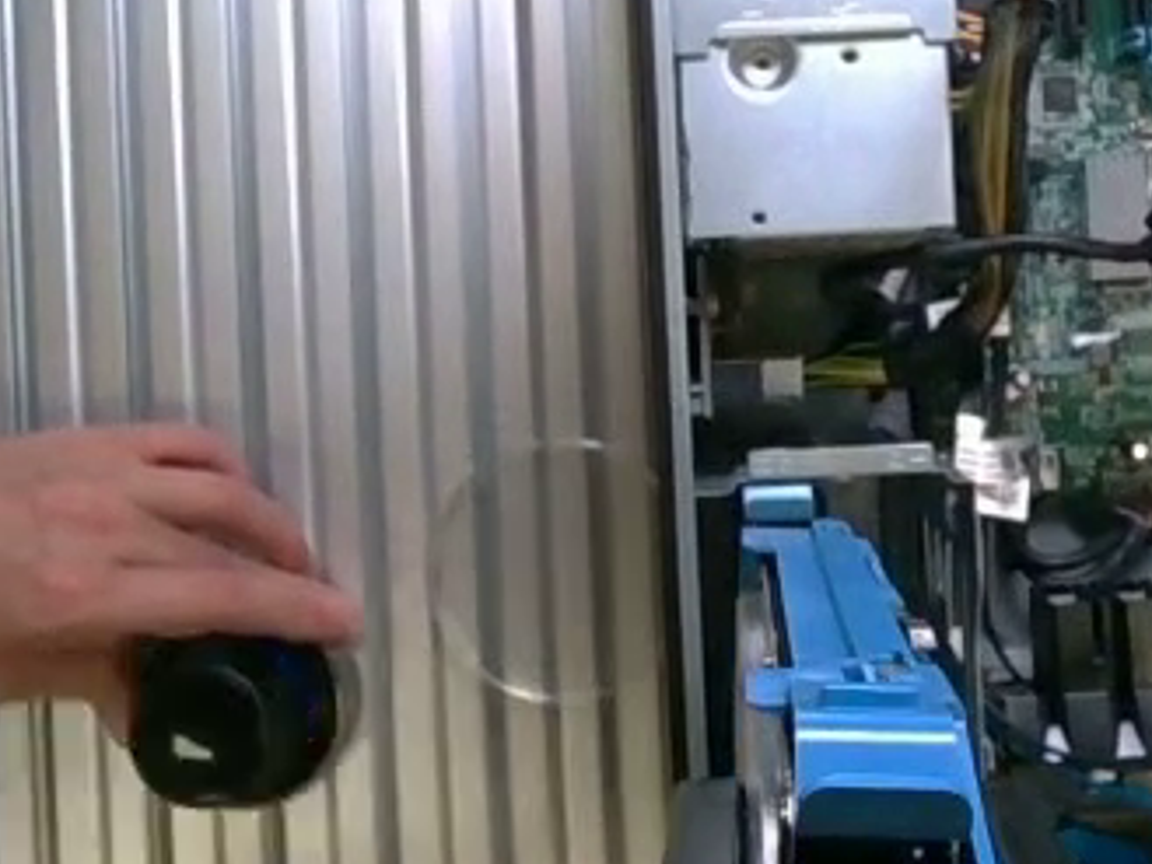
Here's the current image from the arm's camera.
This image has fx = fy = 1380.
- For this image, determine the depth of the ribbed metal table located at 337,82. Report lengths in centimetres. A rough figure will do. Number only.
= 49
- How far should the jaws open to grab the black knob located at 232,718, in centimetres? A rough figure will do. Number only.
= 7
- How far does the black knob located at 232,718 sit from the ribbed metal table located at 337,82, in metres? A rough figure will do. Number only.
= 0.22
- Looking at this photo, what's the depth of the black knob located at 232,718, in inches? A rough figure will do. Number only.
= 17
